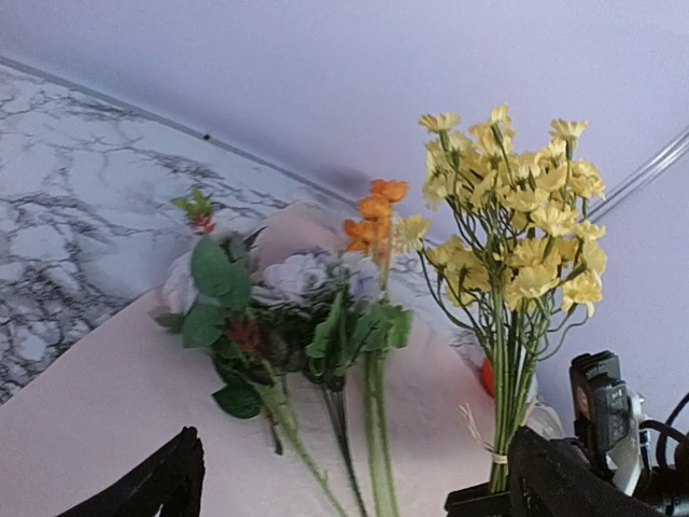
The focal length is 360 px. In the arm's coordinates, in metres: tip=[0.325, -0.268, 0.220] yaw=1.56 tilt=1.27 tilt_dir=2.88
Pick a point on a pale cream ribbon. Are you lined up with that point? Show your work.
Pale cream ribbon: pixel (498, 458)
Spot straight below the gripper: (182, 492)
Gap right in the image ≈ 0.127 m
Gap up in the image ≈ 0.014 m
Image right, in the arm's axes = (cos(yaw), sin(yaw)) = (cos(1.56), sin(1.56)) = (0.011, 1.000)
Image up, in the arm's axes = (-sin(yaw), cos(yaw)) = (-1.000, 0.011)
Move = gap right × image right + gap up × image up = 0.127 × (0.011, 1.000) + 0.014 × (-1.000, 0.011) = (-0.013, 0.127) m
Goal = tip + move = (0.325, -0.268) + (-0.013, 0.127) = (0.312, -0.141) m
Distance to move = √((-0.013)² + 0.127²) = 0.128 m
Lined up (within 0.02 m)? 0.128 ≥ 0.02, so no
